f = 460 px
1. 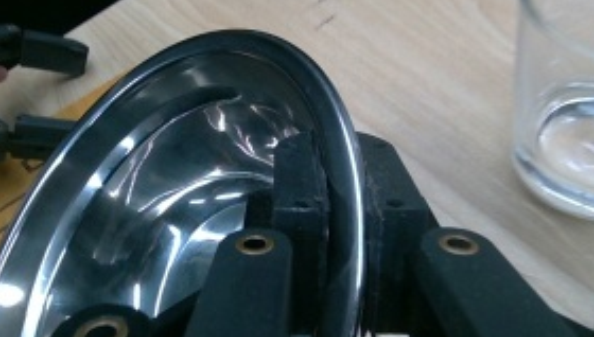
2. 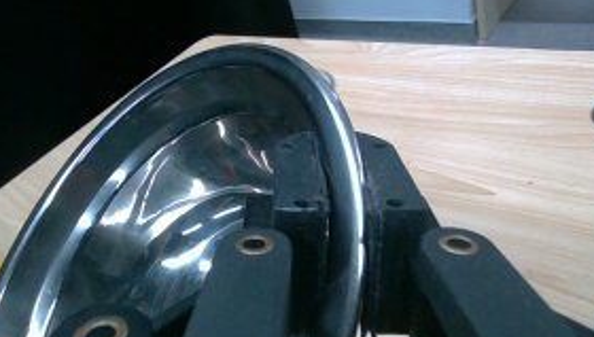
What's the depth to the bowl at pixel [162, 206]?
18.4 centimeters, roughly.
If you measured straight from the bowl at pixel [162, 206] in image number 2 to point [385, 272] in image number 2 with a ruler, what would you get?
12.2 centimeters or so.
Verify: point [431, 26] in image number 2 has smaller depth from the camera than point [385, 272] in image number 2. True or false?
false
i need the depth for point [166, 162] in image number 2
Depth: 18.6 centimeters.
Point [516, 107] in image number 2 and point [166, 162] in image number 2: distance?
About 29.4 centimeters.
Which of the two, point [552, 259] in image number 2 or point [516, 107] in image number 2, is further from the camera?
Point [516, 107] in image number 2, by depth.
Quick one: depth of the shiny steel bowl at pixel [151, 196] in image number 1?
The camera is 17.3 centimeters from the shiny steel bowl at pixel [151, 196] in image number 1.
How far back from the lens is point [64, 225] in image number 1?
Looks like 16.9 centimeters.
